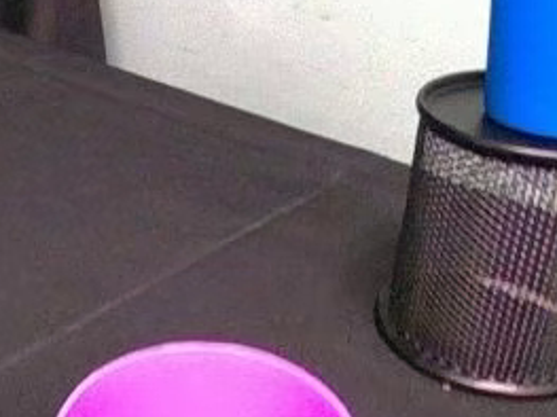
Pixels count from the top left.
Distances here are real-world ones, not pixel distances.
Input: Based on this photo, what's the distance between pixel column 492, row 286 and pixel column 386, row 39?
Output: 54.1 centimetres
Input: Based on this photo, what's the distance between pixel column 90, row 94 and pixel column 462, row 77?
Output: 31.3 centimetres
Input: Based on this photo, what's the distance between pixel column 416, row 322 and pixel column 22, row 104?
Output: 33.8 centimetres
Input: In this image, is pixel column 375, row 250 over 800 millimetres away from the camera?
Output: No
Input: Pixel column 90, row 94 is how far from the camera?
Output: 58.1 centimetres
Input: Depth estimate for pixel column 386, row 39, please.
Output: 81.4 centimetres
